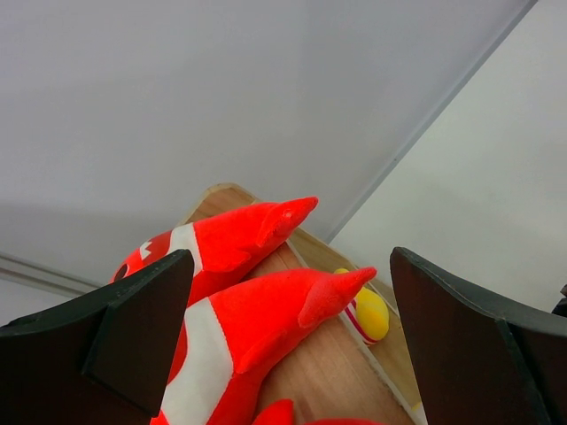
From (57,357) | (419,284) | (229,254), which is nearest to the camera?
(57,357)

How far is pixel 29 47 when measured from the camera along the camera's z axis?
1.575ft

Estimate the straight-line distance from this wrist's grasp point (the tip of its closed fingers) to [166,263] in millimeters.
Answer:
51

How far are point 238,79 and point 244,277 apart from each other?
0.42 m

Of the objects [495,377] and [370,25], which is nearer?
[495,377]

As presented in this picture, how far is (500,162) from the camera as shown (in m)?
0.69

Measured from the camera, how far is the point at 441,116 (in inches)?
32.94

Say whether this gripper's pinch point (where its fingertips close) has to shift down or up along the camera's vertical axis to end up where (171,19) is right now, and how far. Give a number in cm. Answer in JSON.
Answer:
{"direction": "up", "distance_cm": 32.4}

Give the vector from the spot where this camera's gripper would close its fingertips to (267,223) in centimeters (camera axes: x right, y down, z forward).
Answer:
(-1.8, -1.0, 14.7)

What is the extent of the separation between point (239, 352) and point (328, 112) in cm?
59.9

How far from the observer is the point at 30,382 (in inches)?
2.37

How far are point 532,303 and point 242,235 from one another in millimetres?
505

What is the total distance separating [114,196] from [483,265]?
0.68 metres

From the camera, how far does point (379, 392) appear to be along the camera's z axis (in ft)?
0.74

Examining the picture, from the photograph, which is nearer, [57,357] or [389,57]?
[57,357]

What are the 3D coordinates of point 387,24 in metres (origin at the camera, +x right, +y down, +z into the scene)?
(0.203, -0.385, 0.700)

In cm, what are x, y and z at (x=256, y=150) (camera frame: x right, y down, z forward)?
(-6.4, -12.8, 70.6)

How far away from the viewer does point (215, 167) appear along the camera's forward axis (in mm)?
686

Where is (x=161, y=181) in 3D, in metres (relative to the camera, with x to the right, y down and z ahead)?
(-0.238, -0.060, 0.651)

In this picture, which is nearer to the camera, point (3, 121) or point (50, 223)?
point (3, 121)

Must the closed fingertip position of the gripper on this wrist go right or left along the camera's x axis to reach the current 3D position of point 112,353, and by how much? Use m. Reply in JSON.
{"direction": "left", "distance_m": 0.044}

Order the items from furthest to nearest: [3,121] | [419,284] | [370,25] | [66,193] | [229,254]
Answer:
[370,25], [66,193], [3,121], [229,254], [419,284]

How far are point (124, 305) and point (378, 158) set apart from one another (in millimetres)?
828

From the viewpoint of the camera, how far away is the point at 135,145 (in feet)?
1.97

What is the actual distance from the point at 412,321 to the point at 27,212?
2.171ft

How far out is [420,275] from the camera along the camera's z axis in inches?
4.52

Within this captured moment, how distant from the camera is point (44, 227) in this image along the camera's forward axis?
1.962 ft
